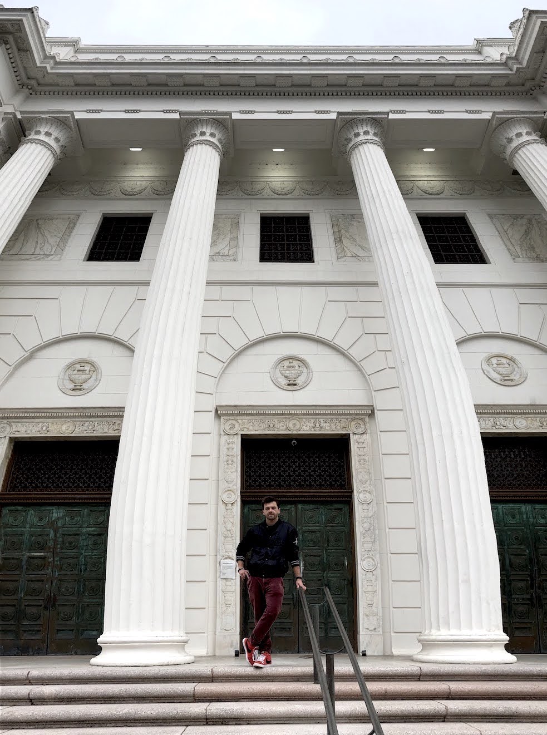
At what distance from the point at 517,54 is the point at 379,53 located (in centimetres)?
310

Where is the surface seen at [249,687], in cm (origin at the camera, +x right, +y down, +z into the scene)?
(-19, 258, 404)

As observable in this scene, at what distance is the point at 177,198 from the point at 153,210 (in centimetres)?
291

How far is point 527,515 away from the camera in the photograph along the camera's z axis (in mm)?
8414

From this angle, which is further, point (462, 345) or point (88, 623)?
point (462, 345)

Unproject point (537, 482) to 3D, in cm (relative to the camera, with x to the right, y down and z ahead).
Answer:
(458, 199, 866)

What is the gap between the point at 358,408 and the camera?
862 centimetres

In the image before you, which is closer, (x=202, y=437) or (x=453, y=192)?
(x=202, y=437)

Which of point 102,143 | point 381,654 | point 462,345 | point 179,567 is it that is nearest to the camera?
point 179,567

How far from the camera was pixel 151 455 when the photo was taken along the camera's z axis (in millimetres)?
5887

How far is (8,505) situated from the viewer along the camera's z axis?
27.5 ft

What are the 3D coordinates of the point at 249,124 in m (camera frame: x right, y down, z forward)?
(-0.50, -5.08, 10.44)

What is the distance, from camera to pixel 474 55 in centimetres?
1211

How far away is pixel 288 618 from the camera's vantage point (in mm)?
7711

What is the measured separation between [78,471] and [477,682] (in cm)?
685

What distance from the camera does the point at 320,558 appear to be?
8070 mm

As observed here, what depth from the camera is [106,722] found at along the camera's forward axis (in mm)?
3590

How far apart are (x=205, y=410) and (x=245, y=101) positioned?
6.67 meters

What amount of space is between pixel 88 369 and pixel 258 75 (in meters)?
6.95

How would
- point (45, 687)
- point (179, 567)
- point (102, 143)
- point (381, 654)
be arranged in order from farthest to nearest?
point (102, 143)
point (381, 654)
point (179, 567)
point (45, 687)

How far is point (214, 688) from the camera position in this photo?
4012 mm

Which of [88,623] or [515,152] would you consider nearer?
[88,623]

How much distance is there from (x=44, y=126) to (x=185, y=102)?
2.87 meters
